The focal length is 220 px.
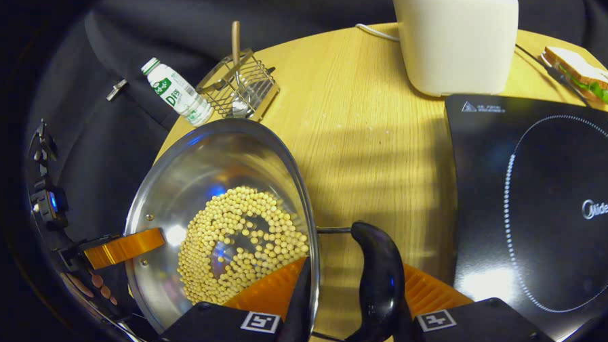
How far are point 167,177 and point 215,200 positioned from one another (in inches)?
2.74

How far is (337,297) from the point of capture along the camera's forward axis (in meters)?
0.163

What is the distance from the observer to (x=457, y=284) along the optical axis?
0.097m

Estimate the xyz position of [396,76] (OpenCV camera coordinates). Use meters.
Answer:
(0.124, -0.152, 0.261)

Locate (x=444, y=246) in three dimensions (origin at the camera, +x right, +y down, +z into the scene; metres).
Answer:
(0.113, 0.074, 0.144)

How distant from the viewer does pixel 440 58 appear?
0.527 feet

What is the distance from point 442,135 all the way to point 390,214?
0.111 m

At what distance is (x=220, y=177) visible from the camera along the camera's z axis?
0.776 ft

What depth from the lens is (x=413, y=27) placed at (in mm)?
146

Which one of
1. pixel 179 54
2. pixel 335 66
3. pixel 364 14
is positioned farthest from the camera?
pixel 179 54

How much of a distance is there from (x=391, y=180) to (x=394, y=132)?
0.213 ft

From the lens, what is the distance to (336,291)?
6.54 inches

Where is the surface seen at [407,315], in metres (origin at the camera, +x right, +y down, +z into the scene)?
(0.038, 0.068, 0.062)

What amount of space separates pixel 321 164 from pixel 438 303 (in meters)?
0.193

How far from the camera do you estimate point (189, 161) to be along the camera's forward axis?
8.87 inches

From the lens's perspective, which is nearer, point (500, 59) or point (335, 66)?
point (500, 59)

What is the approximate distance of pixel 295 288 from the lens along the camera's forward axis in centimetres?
9.5

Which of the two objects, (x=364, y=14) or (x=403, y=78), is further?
(x=364, y=14)

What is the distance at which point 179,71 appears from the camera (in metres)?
0.609

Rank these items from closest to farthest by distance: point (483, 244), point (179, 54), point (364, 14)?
1. point (483, 244)
2. point (364, 14)
3. point (179, 54)

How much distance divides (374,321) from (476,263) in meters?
0.087

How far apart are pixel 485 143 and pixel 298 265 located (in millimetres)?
173
